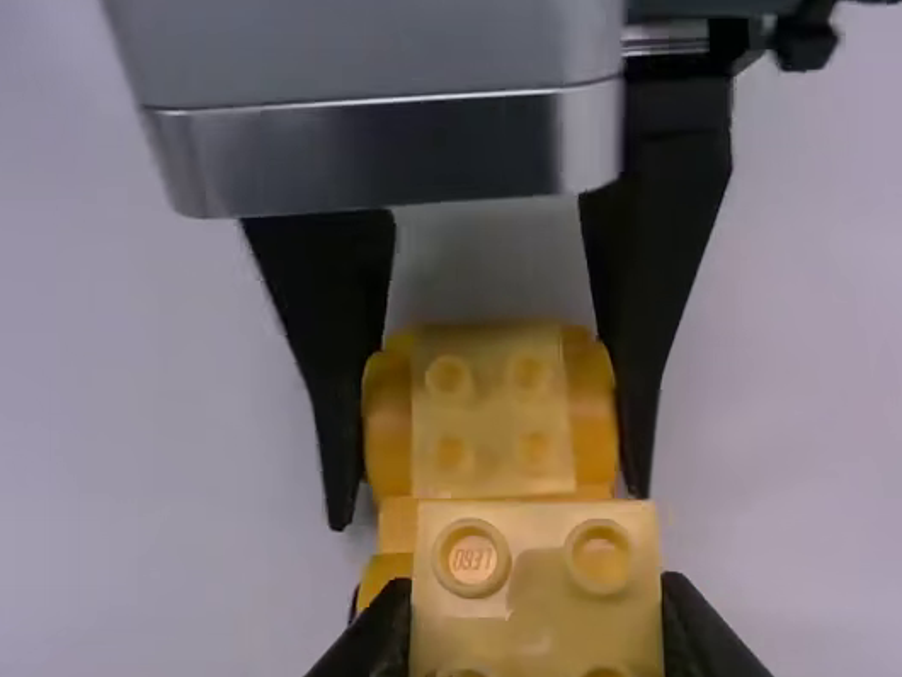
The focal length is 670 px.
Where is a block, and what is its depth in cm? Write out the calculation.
Position in the image: (535, 660)
Edge pixels: (412, 635), (661, 635)
Size in the image = 661 - 412 = 249 px
Real size ~ 3.1 cm
Depth = focal length * real size / size in the image = 670 * 3.1 / 249 = 8.3 cm
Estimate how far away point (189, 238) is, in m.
0.194
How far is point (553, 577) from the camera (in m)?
0.084
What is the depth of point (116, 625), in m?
0.149
